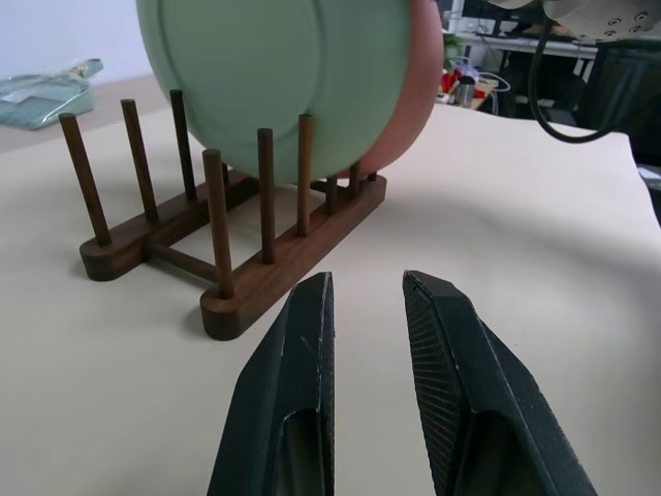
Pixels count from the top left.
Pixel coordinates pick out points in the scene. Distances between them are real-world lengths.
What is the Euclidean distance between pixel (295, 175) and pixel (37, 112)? 444 millimetres
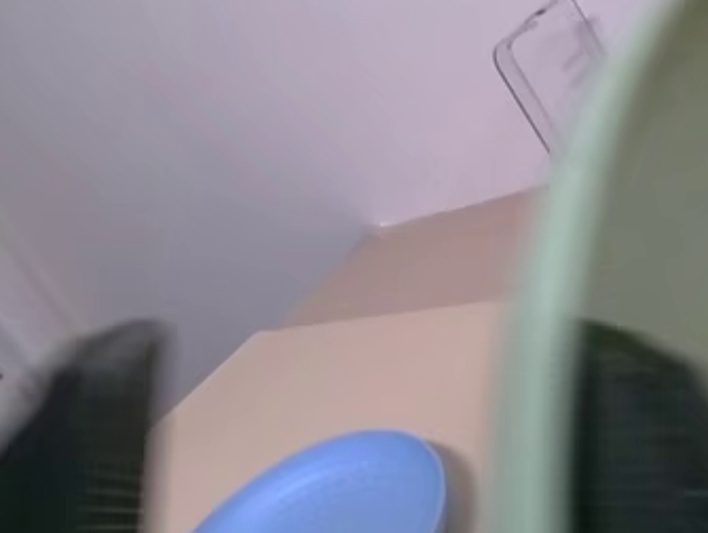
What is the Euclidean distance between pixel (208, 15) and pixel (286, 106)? 134 millimetres
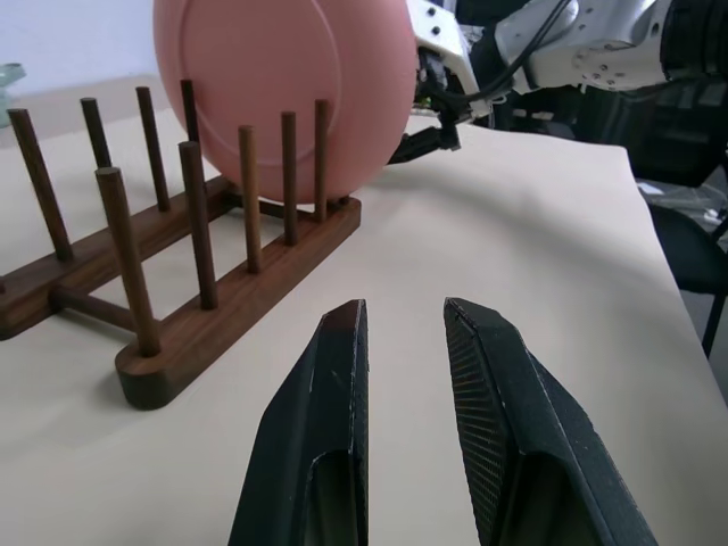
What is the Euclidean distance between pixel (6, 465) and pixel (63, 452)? 19 millimetres
